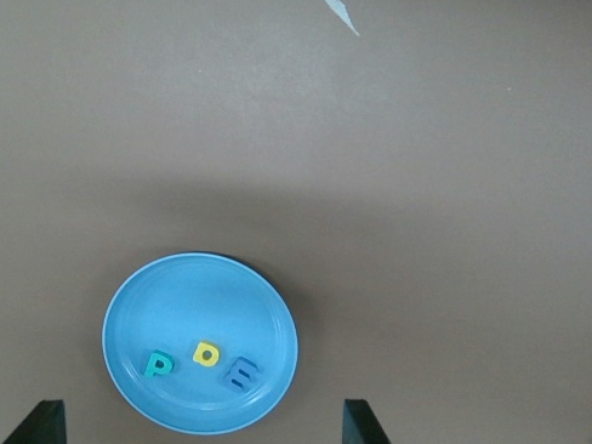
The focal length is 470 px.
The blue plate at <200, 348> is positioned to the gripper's left.
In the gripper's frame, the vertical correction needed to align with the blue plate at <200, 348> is 0.09 metres down.
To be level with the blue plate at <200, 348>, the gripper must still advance 0.31 metres.
